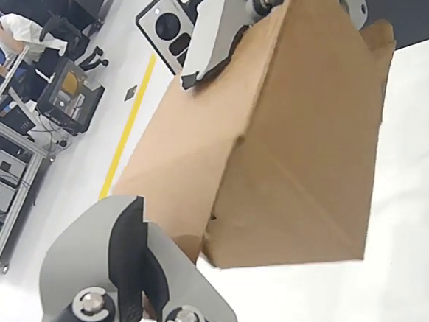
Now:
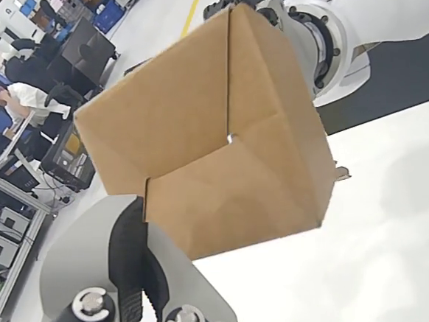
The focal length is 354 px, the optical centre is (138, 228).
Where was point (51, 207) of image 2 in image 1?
[48, 151]
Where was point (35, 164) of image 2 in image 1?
[31, 105]
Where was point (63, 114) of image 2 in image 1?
[60, 50]
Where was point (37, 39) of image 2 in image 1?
out of view
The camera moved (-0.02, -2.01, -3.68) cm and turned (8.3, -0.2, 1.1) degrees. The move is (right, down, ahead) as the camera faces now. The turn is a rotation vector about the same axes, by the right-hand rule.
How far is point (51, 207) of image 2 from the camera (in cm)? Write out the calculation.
In image 1: (48, 151)
Lens distortion: small
Without the rotation = (48, 151) rotated by (-8.3, 0.2, -1.1) degrees = (50, 205)
Shift in y = 205 - 207 = -2 px, too small to triangulate
Estimated depth ≈ 352.2 cm
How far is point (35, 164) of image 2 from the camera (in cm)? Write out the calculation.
In image 1: (31, 105)
Lens distortion: small
Without the rotation = (31, 105) rotated by (-8.3, 0.2, -1.1) degrees = (35, 162)
Shift in y = 162 - 164 = -2 px, too small to triangulate
Estimated depth ≈ 336.9 cm
